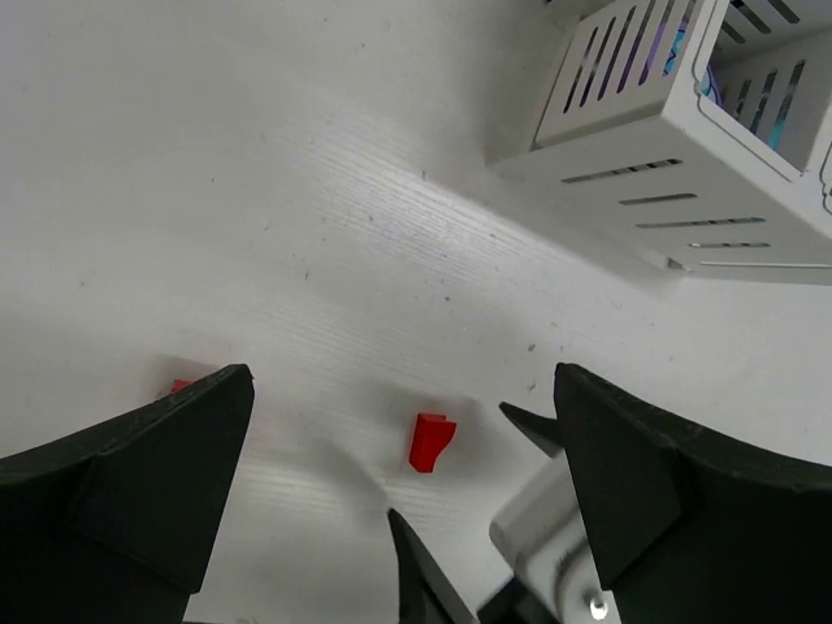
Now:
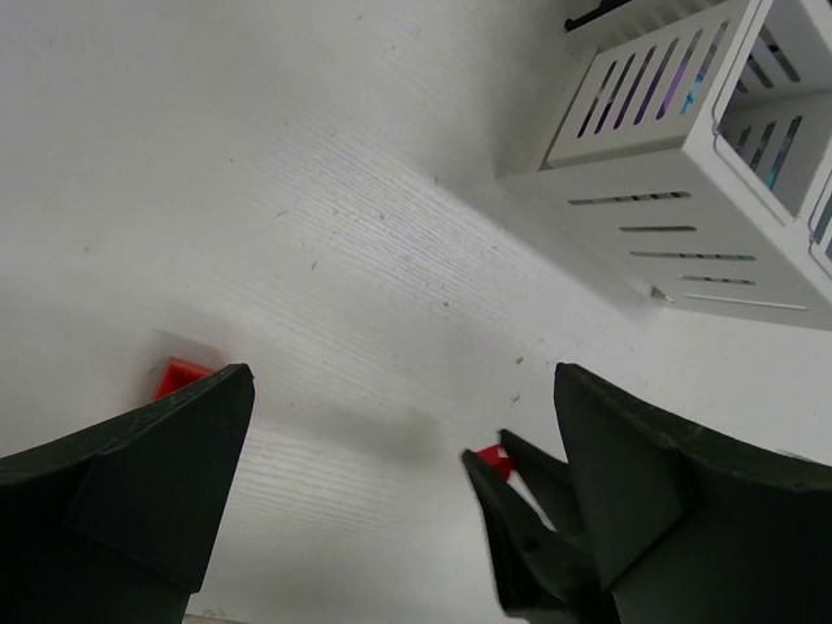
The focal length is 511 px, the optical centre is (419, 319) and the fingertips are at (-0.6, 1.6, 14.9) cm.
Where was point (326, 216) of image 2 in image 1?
[314, 224]
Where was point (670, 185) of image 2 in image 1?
[660, 153]
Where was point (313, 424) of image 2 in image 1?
[323, 431]
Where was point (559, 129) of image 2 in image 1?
[546, 105]
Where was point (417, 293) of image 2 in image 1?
[416, 290]
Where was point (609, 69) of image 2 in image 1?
[591, 36]
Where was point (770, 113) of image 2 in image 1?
[771, 61]
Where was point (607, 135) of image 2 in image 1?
[592, 107]
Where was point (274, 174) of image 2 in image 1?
[256, 189]
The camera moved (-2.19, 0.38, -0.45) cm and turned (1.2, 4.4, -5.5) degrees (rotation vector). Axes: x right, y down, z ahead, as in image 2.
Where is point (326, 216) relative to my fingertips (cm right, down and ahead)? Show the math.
Match in image 1: (314, 224)
Lens distortion: small
Without the rotation = (314, 224) rotated by (-1.2, -4.4, 5.5) degrees = (282, 222)
Disparity in x = 282 - 326 = -44 px
Pixels from centre = 282 - 419 = -137 px
Depth = (focal length * move right - pixels from centre * move ahead) / disparity = (511 * (-2.19) - (-137) * (-0.45)) / (-44) = (-1119.09 - 61.65) / (-44) = -1180.74 / (-44) = 26.8 cm
Right of the camera = (x - centre x) * depth / focal length = (326 - 419) * 26.8 / 511 = -4.9 cm
Down from the camera = (y - centre y) * depth / focal length = (216 - 319) * 26.8 / 511 = -5.4 cm
Offset = (right, down, depth) - fingertips = (-4.9, -5.4, 26.8) - (-0.6, 1.6, 14.9) = (-4.3, -7.0, 11.9) cm
Is that point where the fingertips would close? no
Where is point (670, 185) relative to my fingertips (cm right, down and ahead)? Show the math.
Match in image 1: (660, 153)
Lens distortion: small
Without the rotation = (660, 153) rotated by (-1.2, -4.4, 5.5) degrees = (626, 191)
Disparity in x = 626 - 670 = -44 px
Pixels from centre = 626 - 419 = 207 px
Depth = (focal length * move right - pixels from centre * move ahead) / disparity = (511 * (-2.19) - 207 * (-0.45)) / (-44) = (-1119.09 - (-93.15)) / (-44) = -1025.94 / (-44) = 23.3 cm
Right of the camera = (x - centre x) * depth / focal length = (670 - 419) * 23.3 / 511 = 11.4 cm
Down from the camera = (y - centre y) * depth / focal length = (185 - 319) * 23.3 / 511 = -6.1 cm
Offset = (right, down, depth) - fingertips = (11.4, -6.1, 23.3) - (-0.6, 1.6, 14.9) = (12.0, -7.7, 8.4) cm
Is that point where the fingertips would close? no
